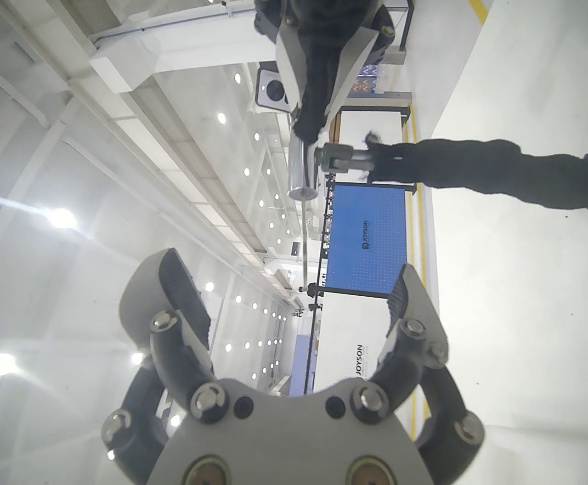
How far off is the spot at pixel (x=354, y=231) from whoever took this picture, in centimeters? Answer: Close to 282.3 cm.
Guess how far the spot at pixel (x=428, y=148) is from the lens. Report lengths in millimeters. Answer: Around 116 mm.
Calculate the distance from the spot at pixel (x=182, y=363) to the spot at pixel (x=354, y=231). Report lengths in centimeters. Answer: ~290.3 cm
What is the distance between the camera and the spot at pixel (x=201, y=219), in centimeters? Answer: It's roughly 568.5 cm from the lens.
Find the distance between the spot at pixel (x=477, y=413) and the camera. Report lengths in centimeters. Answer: Its depth is about 30.9 cm.
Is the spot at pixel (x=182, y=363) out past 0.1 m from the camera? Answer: nope
